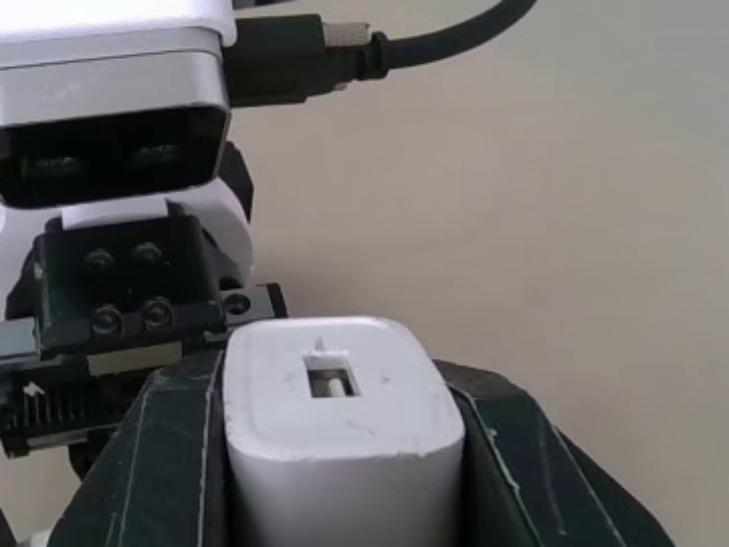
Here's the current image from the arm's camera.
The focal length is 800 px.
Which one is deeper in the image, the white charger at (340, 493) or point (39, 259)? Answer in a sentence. Of point (39, 259) and the white charger at (340, 493), the camera is farther from point (39, 259).
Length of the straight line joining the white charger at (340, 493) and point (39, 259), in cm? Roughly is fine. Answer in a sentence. Taking depth into account, the white charger at (340, 493) and point (39, 259) are 12 centimetres apart.
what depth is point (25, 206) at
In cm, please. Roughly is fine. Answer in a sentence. From the lens, point (25, 206) is about 14 centimetres away.
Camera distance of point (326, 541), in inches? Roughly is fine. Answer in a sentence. From where the picture was taken, point (326, 541) is about 3 inches away.
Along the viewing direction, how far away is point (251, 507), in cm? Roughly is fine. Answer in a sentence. The depth of point (251, 507) is 7 centimetres.
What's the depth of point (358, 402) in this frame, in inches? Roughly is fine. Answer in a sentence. The range from the camera to point (358, 402) is 3 inches.
